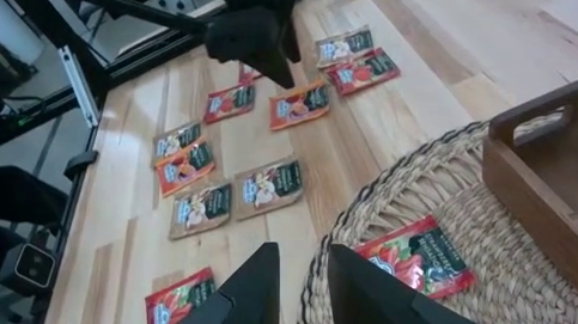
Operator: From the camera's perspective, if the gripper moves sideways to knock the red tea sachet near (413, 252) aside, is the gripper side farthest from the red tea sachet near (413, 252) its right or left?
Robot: left
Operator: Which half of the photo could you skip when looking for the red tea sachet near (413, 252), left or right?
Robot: left
